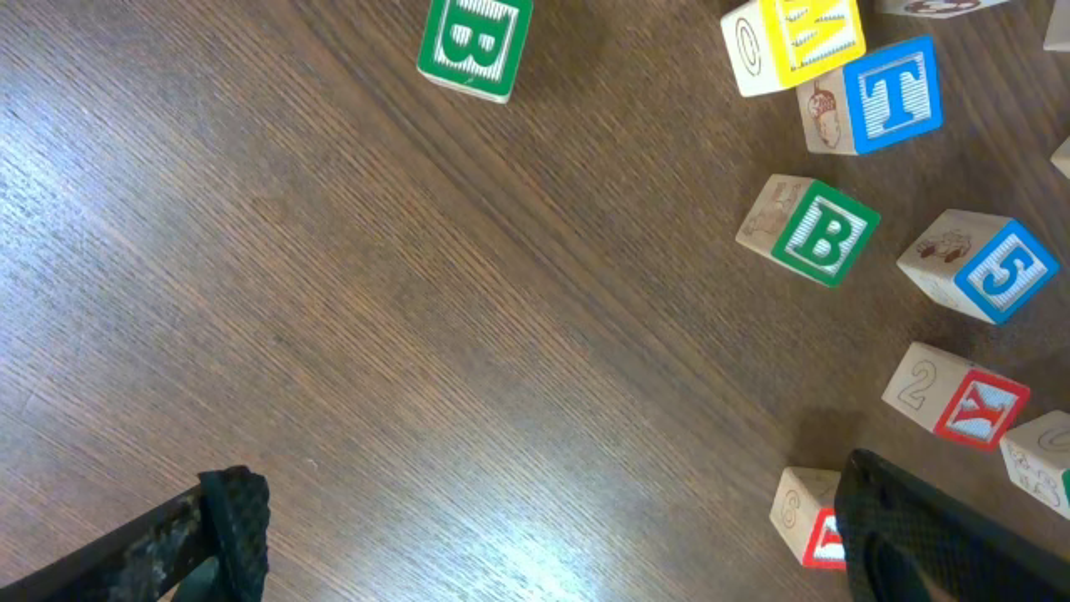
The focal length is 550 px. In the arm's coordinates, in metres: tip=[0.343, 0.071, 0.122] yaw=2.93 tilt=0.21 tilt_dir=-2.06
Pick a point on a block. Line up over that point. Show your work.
Block: pixel (978, 265)
Where the gripper would land: (514, 301)
Error right in the image ≈ 0.170 m
Error up in the image ≈ 0.022 m
Image right, in the arm's axes = (cos(yaw), sin(yaw)) = (cos(2.93), sin(2.93)) = (-0.978, 0.210)
Image up, in the arm's axes = (-sin(yaw), cos(yaw)) = (-0.210, -0.978)
Move = error right × image right + error up × image up = 0.170 × (-0.978, 0.210) + 0.022 × (-0.210, -0.978) = (-0.171, 0.014) m
Target = tip + move = (0.343, 0.071) + (-0.171, 0.014) = (0.172, 0.085) m
Distance to move = √((-0.171)² + 0.014²) = 0.172 m
Lined up before the move (within 0.02 m)? 0.172 ≥ 0.02, so no
